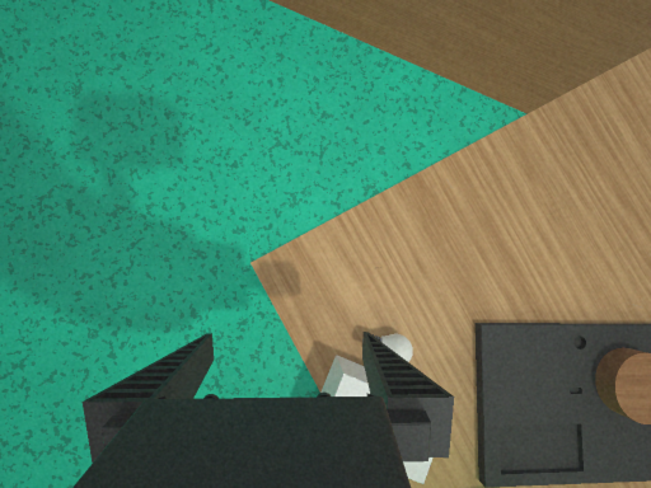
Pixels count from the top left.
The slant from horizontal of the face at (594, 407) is 0°.
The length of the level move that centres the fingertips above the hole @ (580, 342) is 23.2 cm.
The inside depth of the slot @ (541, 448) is 0.4 cm.
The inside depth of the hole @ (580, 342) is 0.4 cm.
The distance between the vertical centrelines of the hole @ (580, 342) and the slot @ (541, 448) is 8.8 cm.
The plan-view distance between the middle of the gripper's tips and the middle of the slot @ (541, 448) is 21.7 cm.
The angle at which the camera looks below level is 83°.
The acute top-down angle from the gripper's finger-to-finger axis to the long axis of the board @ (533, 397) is 1°.
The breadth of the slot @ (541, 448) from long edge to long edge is 3.6 cm.
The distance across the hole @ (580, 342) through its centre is 1.1 cm.
